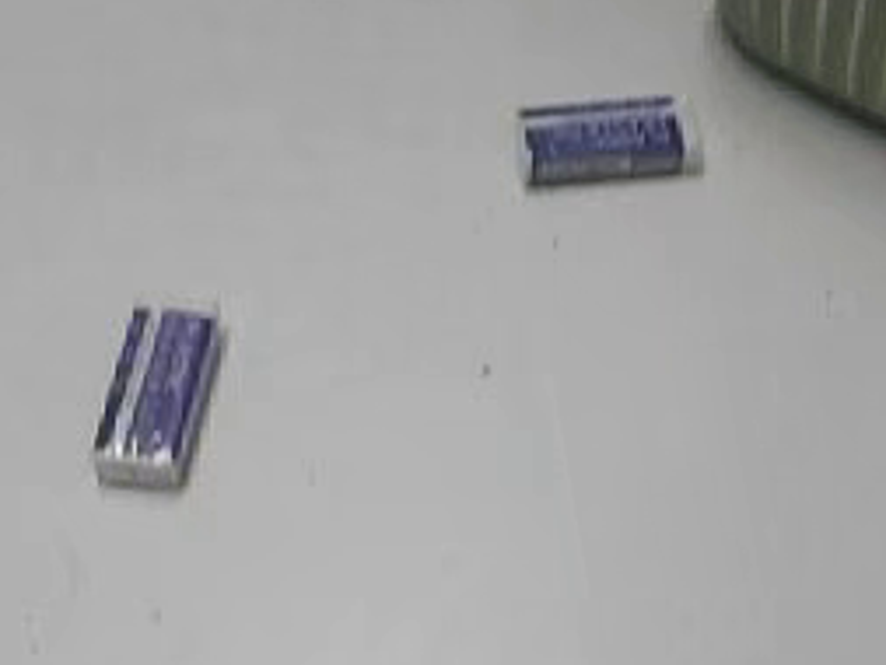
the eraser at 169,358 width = 2.2 centimetres
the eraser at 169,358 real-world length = 4.5 centimetres
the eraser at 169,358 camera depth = 40.3 centimetres
